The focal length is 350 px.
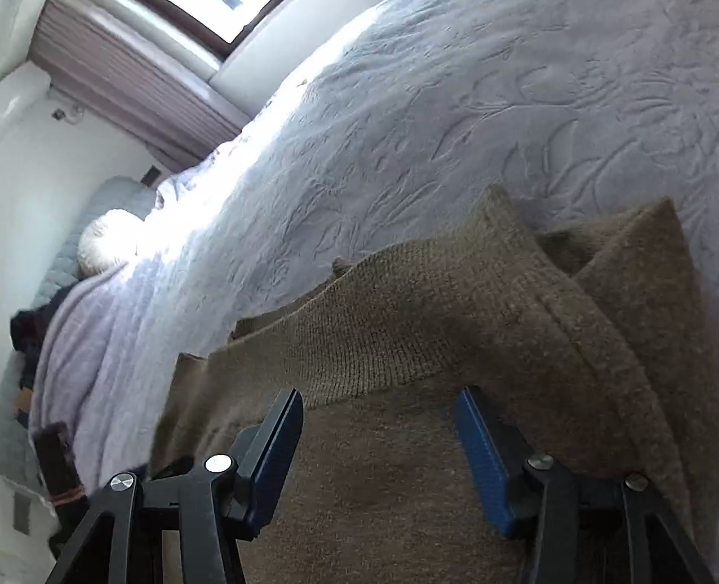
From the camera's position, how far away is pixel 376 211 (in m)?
0.242

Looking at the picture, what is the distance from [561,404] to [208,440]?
0.258m

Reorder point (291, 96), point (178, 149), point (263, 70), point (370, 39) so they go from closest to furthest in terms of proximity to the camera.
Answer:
1. point (370, 39)
2. point (291, 96)
3. point (263, 70)
4. point (178, 149)

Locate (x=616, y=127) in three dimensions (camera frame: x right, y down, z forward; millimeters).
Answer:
(126, -85, 123)

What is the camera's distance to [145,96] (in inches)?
61.92

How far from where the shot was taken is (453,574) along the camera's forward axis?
3.16 inches

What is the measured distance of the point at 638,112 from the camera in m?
0.113

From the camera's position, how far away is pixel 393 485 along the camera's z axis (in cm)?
11.6

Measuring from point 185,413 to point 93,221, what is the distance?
1.615 metres

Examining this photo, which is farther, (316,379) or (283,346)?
(283,346)

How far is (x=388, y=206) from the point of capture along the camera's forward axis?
0.769 feet

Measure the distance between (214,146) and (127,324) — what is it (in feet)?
4.753

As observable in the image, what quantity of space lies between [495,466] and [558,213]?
4.64 inches

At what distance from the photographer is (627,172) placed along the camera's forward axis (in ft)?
0.368

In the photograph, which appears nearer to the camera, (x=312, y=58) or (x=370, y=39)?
(x=370, y=39)

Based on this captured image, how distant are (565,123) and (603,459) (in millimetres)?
168

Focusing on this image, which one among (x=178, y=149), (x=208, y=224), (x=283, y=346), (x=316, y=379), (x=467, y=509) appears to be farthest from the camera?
(x=178, y=149)

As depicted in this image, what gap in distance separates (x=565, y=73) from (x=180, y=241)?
111.0cm

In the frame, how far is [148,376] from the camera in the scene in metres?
0.573

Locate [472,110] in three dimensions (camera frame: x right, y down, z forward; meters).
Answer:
(0.078, -0.130, 0.214)

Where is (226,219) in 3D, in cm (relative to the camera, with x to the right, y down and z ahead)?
(-26.0, -14.3, 63.1)

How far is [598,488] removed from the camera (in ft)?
0.189

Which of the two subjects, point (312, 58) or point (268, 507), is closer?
point (268, 507)
